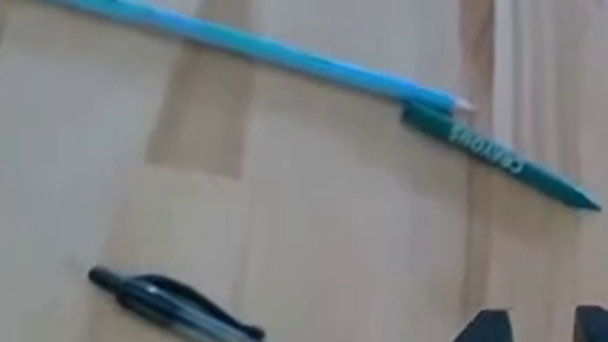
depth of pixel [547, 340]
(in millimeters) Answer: 258 mm
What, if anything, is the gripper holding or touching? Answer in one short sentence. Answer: The gripper isn't holding anything.
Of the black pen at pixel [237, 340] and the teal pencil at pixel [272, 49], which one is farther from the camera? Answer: the teal pencil
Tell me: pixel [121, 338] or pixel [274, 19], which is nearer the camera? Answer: pixel [121, 338]
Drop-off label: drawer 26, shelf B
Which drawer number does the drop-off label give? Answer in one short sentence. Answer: The label gives drawer 26.
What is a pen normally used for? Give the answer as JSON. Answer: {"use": "writing"}
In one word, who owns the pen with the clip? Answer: Unknown
